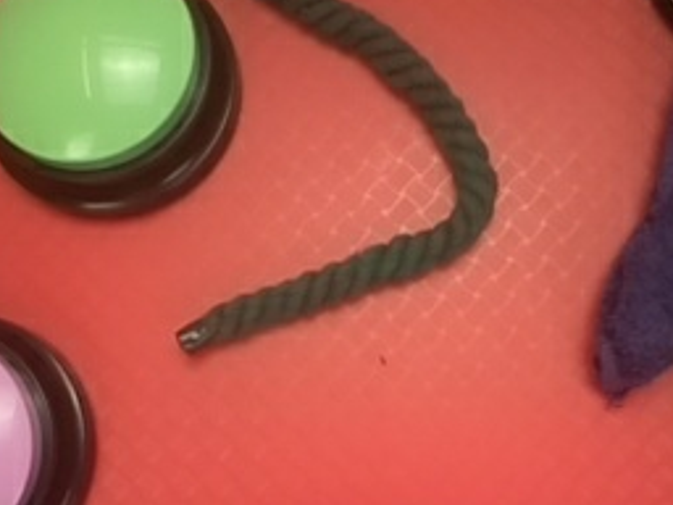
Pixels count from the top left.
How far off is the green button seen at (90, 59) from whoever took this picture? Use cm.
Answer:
27.4 cm
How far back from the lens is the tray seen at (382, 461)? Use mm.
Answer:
278 mm
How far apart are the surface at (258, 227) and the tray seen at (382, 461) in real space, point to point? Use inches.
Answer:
3.5 in
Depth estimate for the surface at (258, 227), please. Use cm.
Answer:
29.6 cm
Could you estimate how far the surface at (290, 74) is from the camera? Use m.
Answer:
0.308 m
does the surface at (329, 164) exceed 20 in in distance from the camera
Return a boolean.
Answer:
false
